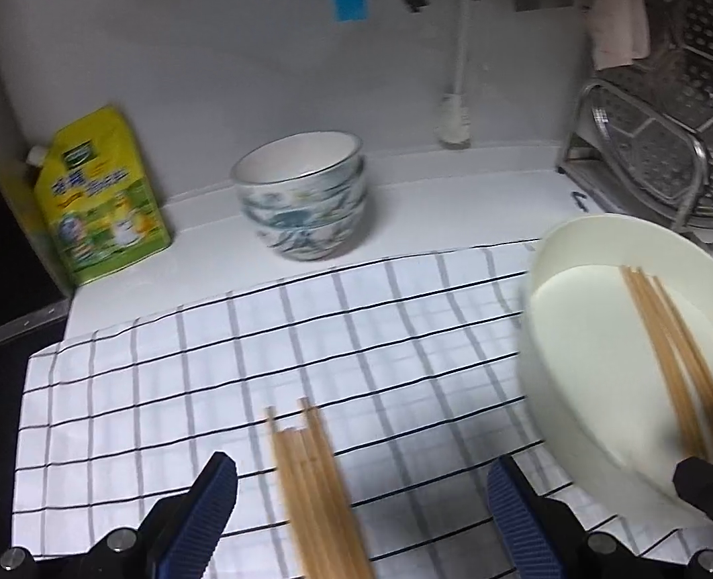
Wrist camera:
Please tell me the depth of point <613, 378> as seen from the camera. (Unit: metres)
It's about 0.279 m away.
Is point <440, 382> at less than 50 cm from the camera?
Yes.
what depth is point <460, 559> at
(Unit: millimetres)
Depth: 212 mm.
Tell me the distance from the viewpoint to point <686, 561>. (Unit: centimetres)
Roughly 18.2 cm from the viewpoint.
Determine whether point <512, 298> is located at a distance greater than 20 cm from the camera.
Yes.
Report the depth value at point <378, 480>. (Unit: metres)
The camera is 0.254 m from point <378, 480>.
